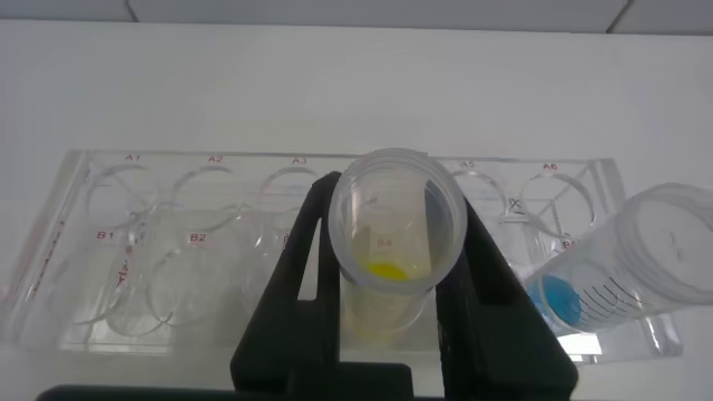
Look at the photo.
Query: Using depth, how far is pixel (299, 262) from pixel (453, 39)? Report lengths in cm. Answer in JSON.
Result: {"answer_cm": 27.8}
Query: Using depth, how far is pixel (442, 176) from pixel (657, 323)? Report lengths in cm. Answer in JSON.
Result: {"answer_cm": 18.8}
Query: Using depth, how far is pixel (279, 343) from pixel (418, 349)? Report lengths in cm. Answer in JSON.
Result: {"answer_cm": 13.8}
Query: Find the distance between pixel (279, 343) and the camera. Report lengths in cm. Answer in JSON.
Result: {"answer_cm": 7.2}
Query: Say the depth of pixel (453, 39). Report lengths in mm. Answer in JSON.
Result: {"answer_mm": 302}
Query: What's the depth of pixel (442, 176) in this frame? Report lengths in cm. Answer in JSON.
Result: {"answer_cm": 9.9}
